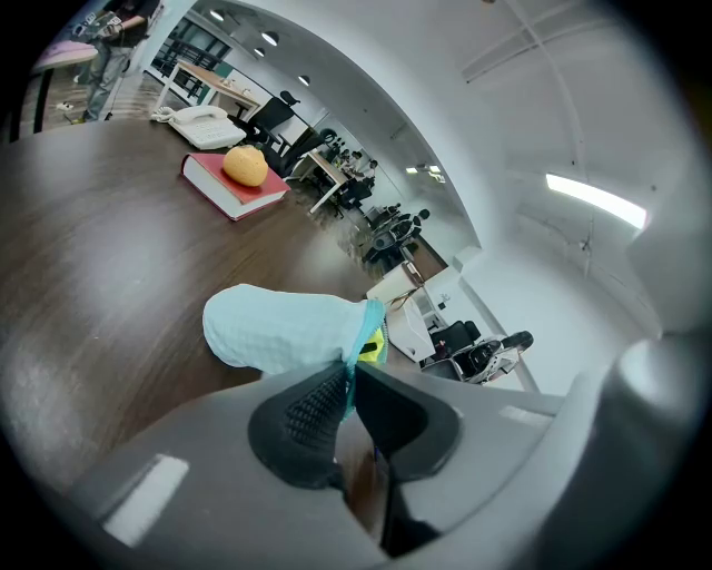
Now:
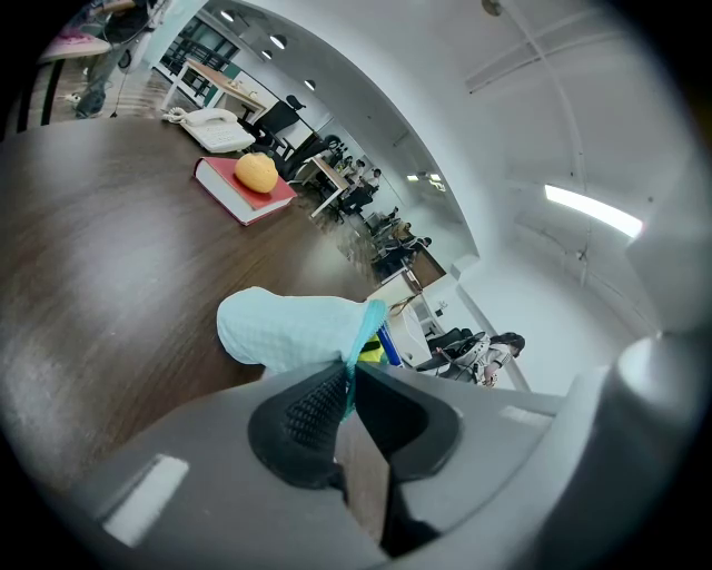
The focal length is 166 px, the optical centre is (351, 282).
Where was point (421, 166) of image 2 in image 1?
[419, 158]
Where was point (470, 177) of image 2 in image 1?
[469, 168]
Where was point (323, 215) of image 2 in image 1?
[321, 210]
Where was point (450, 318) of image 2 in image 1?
[453, 311]
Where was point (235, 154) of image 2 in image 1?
[224, 149]
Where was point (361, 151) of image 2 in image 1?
[358, 145]
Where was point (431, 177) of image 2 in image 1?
[430, 169]
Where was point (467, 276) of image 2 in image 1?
[470, 268]
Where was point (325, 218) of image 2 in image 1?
[324, 214]
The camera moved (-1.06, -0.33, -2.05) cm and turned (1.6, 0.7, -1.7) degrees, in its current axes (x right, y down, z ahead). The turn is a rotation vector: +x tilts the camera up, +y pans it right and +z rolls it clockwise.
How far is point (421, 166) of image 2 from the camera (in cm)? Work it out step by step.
Match in image 1: (419, 158)
Lens distortion: too large to triangulate
Depth by eye: about 451.1 cm
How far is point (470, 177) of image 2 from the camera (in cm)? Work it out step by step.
Match in image 1: (469, 168)
Lens distortion: too large to triangulate
Depth by eye: about 212.6 cm
